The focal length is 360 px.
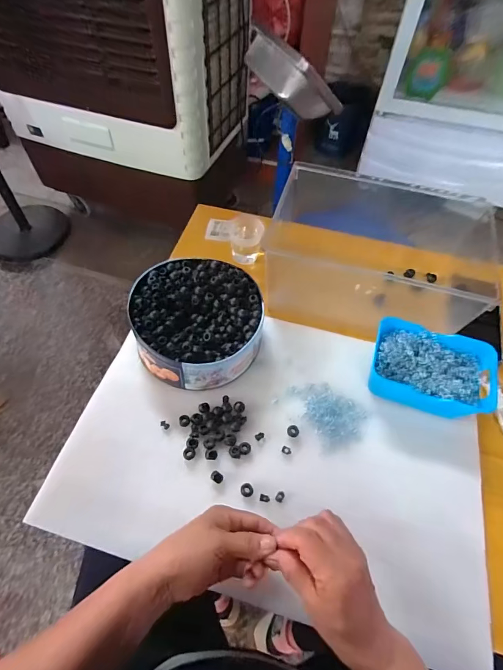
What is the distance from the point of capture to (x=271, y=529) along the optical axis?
1.195 feet

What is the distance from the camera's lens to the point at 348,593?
0.29 metres

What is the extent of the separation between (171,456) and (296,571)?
0.665 feet

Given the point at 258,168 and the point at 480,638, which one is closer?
the point at 480,638

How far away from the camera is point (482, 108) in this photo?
4.257 feet

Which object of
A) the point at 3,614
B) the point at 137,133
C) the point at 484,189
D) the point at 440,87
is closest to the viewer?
the point at 3,614

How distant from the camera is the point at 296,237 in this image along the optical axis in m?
0.60

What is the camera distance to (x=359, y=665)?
27.8 cm

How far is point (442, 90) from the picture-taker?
129.7 cm

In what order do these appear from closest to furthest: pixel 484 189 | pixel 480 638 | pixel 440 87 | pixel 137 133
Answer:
pixel 480 638, pixel 137 133, pixel 440 87, pixel 484 189

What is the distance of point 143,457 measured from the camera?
445 millimetres

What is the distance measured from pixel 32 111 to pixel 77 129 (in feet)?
0.61

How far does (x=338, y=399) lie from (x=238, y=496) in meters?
0.19

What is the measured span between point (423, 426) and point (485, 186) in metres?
1.33

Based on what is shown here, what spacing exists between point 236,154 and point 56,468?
1174 mm

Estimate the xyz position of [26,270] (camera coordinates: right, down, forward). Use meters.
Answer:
(-0.882, -0.252, 1.374)

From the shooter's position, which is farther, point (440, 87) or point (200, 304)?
point (440, 87)

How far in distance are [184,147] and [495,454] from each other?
1.20 metres

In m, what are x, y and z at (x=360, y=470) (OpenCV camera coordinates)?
(0.138, 0.173, 0.456)

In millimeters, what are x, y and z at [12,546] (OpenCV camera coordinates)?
(-584, 518, 826)

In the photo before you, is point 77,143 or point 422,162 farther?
point 422,162

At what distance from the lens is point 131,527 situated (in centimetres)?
41.1

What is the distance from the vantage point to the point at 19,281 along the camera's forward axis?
4.440ft
